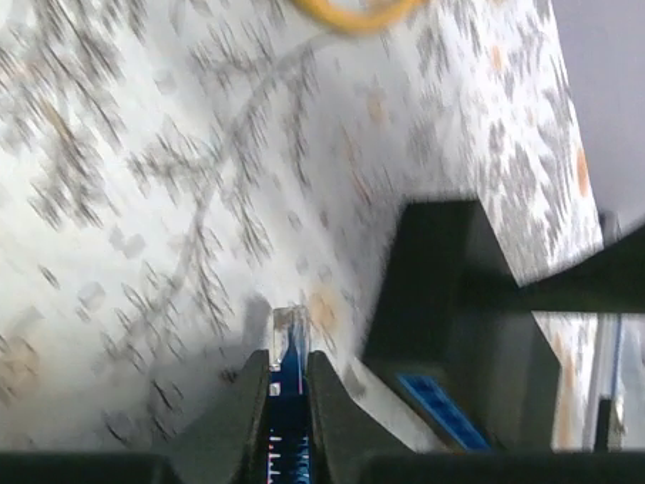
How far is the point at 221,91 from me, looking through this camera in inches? approximately 5.9 inches
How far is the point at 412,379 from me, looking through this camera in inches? approximately 7.8 inches
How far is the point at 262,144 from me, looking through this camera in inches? approximately 6.4 inches
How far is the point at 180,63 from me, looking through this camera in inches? approximately 5.5 inches
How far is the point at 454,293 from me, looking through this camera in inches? approximately 8.0 inches
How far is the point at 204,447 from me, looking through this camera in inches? approximately 3.3 inches
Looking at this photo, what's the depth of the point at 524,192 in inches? approximately 14.7 inches
